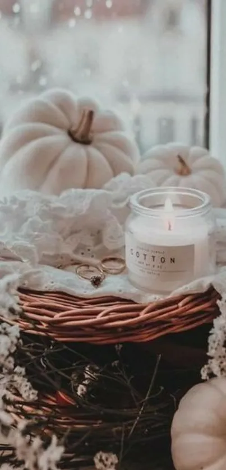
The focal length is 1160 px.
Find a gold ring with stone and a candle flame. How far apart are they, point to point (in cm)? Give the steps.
Gold ring with stone: pixel (91, 274), depth ≈ 105.5 cm
Candle flame: pixel (169, 214), depth ≈ 100.2 cm
Offset across the image ≈ 8.7 cm
Depth offset = 105.5 - 100.2 = 5.3 cm
Distance = √(offset across the image² + depth offset²) = √(8.7² + 5.3²) = 10.2 cm
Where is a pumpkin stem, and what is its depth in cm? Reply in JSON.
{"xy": [83, 128], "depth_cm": 118.4}
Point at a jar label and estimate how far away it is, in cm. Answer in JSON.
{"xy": [159, 261], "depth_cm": 98.4}
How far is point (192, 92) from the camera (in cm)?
137.9
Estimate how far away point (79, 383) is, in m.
0.991
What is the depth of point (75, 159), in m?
1.170
